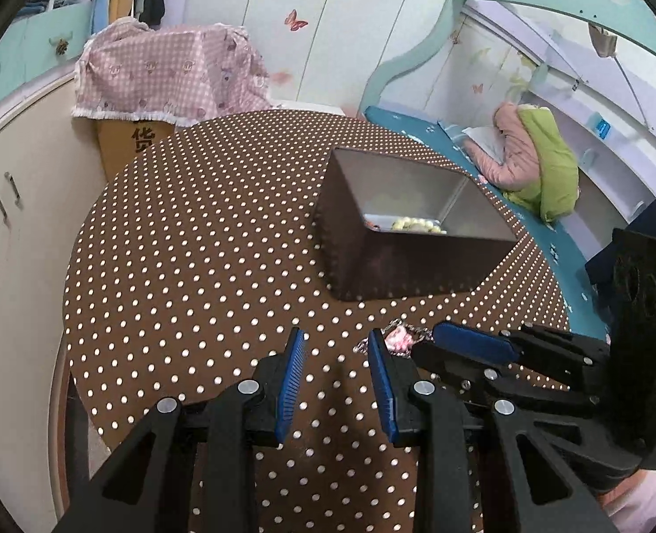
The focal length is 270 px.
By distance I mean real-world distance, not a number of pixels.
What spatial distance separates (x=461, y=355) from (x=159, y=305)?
0.181m

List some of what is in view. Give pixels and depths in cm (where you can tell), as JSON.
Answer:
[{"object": "pale bead bracelet", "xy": [417, 225]}, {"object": "tin", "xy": [405, 257], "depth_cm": 16.0}]

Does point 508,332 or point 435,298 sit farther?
point 435,298

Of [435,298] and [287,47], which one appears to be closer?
[435,298]

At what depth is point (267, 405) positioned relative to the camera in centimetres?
7.2

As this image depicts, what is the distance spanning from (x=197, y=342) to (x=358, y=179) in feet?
0.570

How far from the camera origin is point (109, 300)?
14.0cm

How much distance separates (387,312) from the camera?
19.0cm

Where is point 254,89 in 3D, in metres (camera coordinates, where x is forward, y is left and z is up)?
(1.054, 0.353, 0.834)

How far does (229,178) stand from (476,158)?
1.436m

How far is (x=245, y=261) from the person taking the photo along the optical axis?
19.0 centimetres

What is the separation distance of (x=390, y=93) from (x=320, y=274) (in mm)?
1613

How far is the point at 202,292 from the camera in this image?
16.7 cm

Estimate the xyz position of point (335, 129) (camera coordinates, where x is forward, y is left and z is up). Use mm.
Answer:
(386, -10, 213)

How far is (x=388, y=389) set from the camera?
7.9 centimetres

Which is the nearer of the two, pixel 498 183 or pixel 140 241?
pixel 140 241

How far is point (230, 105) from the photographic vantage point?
102.2 cm

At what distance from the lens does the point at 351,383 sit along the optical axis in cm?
15.1
